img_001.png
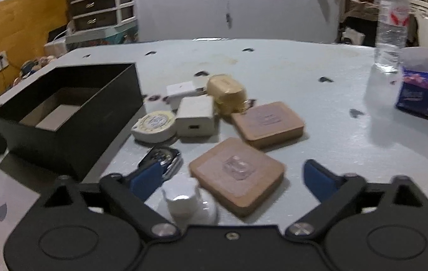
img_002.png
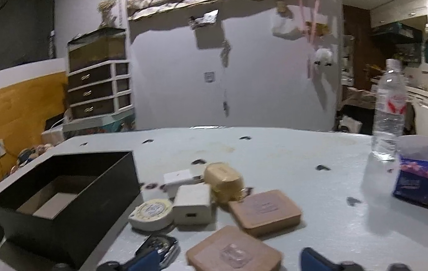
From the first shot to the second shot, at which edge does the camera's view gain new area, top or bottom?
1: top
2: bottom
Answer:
1
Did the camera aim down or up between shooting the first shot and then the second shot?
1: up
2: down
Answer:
1
